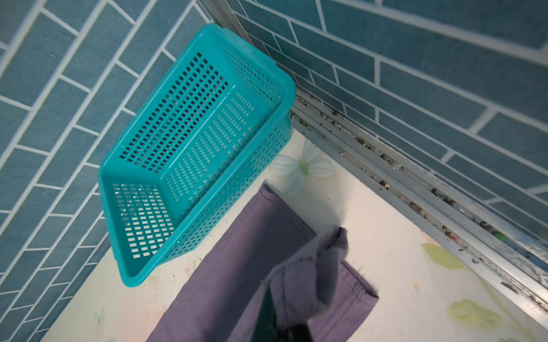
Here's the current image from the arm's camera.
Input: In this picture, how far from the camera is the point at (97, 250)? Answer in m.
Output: 0.502
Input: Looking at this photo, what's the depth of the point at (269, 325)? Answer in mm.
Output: 66
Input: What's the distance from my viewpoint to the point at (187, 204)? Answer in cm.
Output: 40.3
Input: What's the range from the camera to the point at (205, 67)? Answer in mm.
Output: 375
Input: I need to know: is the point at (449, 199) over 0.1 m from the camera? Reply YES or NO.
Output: YES
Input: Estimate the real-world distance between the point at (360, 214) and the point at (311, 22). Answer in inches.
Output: 8.9
